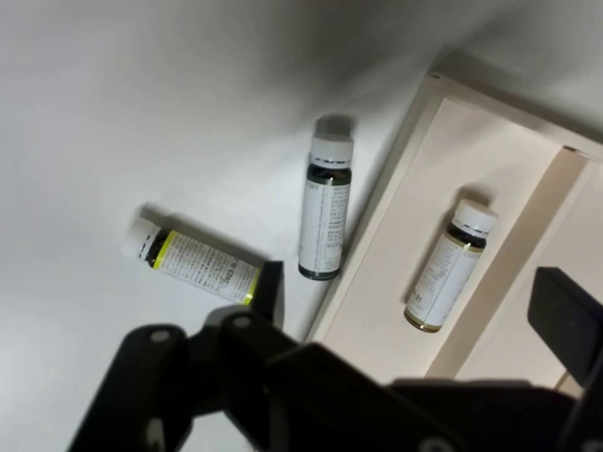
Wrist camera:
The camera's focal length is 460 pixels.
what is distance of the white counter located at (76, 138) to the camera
Roughly 25.1 cm.
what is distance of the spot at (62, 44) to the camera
Roughly 23.3 cm.
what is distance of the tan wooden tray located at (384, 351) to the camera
Roughly 29.8 cm.
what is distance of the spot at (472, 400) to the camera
Roughly 9.0 cm.
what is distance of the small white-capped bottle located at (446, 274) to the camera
Roughly 25.1 cm.
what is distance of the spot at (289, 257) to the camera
Roughly 27.4 cm.
